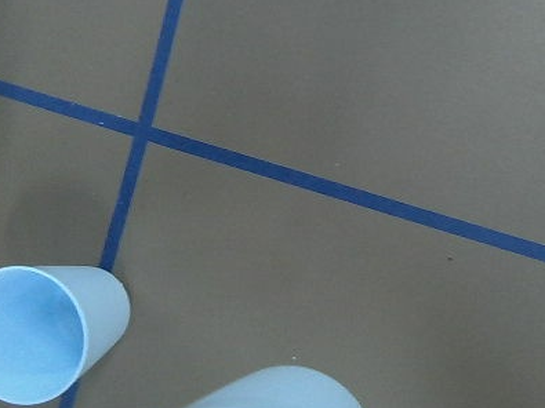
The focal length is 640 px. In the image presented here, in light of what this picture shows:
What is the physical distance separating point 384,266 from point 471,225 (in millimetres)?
61

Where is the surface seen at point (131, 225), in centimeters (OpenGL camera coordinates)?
(-9.4, -1.4, -43.8)

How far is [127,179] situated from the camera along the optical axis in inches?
17.23

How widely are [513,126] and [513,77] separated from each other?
0.030 m

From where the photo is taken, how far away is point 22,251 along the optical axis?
45.4cm

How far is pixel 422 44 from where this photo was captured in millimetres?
397

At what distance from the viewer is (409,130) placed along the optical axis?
40.0 centimetres

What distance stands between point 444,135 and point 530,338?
139 mm

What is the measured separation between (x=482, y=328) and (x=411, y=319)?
0.147ft

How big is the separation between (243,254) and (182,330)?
0.066 m

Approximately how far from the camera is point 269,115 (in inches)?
16.44

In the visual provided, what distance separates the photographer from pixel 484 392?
1.298 feet

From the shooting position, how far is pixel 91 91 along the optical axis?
1.447 ft

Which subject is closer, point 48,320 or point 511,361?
point 511,361

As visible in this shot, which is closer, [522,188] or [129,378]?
[522,188]

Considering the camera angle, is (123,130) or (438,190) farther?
(123,130)

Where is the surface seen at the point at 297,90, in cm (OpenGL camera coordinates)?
(1.6, 7.4, -41.3)

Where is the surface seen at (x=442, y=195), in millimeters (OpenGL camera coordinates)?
(108, 6, -397)

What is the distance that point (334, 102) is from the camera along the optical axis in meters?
0.409

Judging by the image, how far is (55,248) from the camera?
449 millimetres
